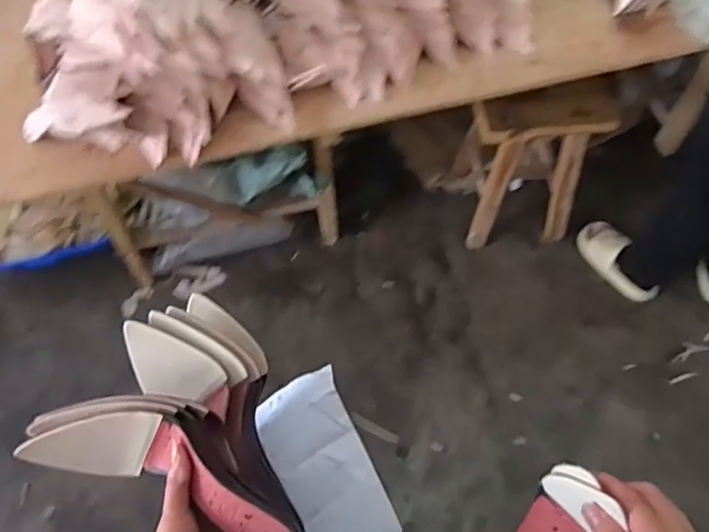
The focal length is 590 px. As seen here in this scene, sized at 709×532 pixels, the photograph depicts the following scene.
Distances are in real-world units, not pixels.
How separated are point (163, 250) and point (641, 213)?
138.9cm

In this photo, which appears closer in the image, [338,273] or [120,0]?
[120,0]

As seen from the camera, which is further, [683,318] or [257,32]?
[683,318]

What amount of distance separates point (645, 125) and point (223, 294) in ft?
5.304

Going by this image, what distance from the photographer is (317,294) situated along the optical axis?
5.911 ft

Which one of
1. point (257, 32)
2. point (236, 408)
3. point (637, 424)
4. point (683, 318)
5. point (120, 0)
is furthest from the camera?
point (683, 318)

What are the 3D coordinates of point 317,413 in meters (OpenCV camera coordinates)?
(-0.040, 0.149, 0.605)

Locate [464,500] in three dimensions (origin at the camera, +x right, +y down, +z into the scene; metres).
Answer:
(0.263, 0.567, 1.467)

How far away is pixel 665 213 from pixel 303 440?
4.633 feet

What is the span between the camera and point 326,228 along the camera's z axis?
182.0 cm

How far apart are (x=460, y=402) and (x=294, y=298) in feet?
1.881

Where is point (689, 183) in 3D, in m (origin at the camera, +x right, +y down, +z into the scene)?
(0.851, -0.213, 1.537)

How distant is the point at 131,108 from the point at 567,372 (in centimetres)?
132.5

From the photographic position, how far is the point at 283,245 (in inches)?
71.89

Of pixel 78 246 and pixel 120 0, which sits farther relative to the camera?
pixel 78 246

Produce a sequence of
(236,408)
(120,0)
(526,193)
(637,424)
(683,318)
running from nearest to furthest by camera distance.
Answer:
1. (236,408)
2. (120,0)
3. (637,424)
4. (683,318)
5. (526,193)

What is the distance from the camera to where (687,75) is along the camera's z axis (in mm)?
2039

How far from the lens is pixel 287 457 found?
588 millimetres

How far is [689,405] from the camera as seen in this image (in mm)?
1594

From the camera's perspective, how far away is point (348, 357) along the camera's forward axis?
159.1 centimetres

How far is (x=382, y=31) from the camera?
1.131m

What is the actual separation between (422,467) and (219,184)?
89.7 cm

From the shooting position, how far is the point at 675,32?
4.068 ft
